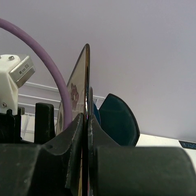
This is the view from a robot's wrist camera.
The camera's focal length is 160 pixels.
Between the rack near (40, 86) and the teal plate near (119, 118), how far is it?
Options: 22.5 cm | 48.7 cm | 10.4 cm
=> 22.5 cm
Report the depth value at the surface at (5, 140).
Options: 6.5 cm | 17.9 cm | 10.8 cm | 3.9 cm
=> 17.9 cm
How much distance lies between the patterned square plate near (80, 81) and the surface at (5, 140), point to point?
Options: 11.4 cm | 5.6 cm
=> 11.4 cm
What's the distance to the teal plate near (119, 118) from the camera position?
Options: 32.9 cm | 16.8 cm | 64.2 cm | 125.4 cm
=> 32.9 cm
What is the distance between the camera and the surface at (135, 111)?
Options: 111.4 cm | 511.3 cm | 52.0 cm | 238.6 cm
=> 52.0 cm
how far between the surface at (46, 30) and the surface at (98, 70)
Options: 30.5 cm | 14.9 cm
=> 14.9 cm
I want to know how far the surface at (172, 69) is from the surface at (175, 77).
Options: 6.1 cm | 1.7 cm | 3.2 cm
=> 3.2 cm
Can you tell how far the rack near (40, 86) is from the camera?
Options: 41.5 cm | 66.2 cm | 105.6 cm | 26.0 cm
=> 41.5 cm
